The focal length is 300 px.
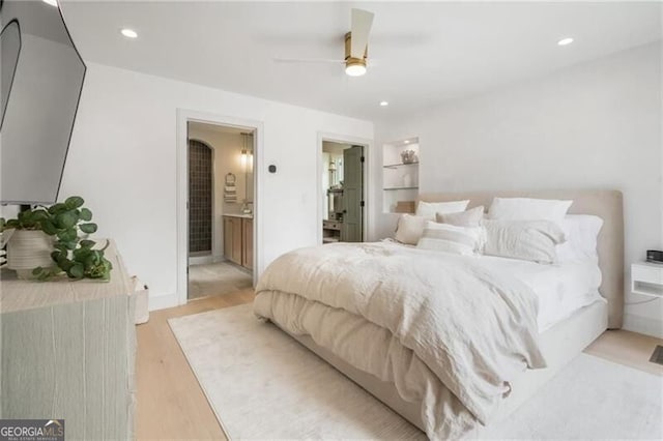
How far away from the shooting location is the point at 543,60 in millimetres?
2756

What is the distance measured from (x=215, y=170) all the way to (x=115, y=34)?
3.39 metres

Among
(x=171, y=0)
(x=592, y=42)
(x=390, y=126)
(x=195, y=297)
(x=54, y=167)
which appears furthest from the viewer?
(x=390, y=126)

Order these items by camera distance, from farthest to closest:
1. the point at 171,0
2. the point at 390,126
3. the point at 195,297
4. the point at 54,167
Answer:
the point at 390,126 → the point at 195,297 → the point at 171,0 → the point at 54,167

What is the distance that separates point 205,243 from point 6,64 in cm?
515

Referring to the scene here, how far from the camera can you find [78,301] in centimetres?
73

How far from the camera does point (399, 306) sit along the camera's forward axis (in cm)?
145

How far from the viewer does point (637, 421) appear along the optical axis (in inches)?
58.9

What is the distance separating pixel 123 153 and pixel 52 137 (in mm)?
2029

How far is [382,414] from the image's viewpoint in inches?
61.5

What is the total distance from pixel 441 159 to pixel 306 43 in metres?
2.41

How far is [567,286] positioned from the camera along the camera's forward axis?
2037 millimetres

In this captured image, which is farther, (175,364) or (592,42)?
(592,42)

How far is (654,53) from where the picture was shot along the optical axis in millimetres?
2459

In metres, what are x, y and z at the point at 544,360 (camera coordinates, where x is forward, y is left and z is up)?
(1.47, -1.06, -0.70)

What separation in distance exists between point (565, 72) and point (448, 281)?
2827 mm

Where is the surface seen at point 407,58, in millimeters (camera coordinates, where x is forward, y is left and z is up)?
(2727, -702, 1495)

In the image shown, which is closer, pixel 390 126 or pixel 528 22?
pixel 528 22

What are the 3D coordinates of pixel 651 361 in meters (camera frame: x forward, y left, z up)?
(2.08, -2.25, -1.00)

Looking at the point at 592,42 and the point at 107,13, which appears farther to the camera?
the point at 592,42

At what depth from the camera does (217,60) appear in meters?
2.78

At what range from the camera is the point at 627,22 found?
7.19ft

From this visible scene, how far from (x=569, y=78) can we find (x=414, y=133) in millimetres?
1859
